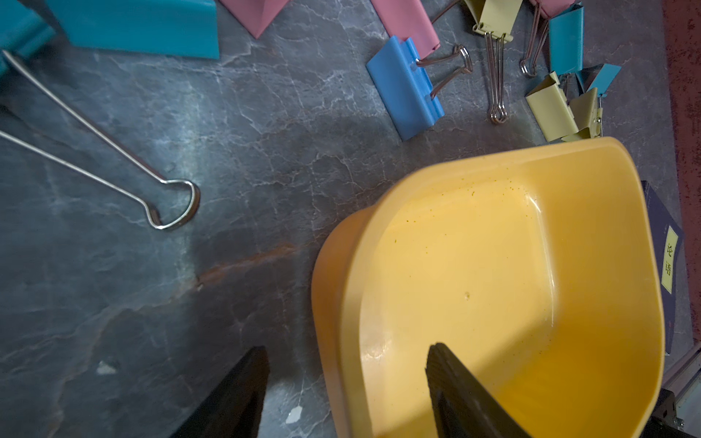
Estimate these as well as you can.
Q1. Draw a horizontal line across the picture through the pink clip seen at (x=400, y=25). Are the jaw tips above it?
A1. no

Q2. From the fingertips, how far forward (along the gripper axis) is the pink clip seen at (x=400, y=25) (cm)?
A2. approximately 12.9 centimeters

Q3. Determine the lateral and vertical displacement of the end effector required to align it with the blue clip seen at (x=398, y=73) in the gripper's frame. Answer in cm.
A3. 2.8 centimeters right; 9.3 centimeters up

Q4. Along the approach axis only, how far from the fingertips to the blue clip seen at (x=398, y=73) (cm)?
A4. approximately 9.7 centimeters

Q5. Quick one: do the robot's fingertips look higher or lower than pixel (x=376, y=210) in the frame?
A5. lower

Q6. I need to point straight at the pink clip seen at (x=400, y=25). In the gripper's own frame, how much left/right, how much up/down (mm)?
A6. 33 millimeters right; 120 millimeters up

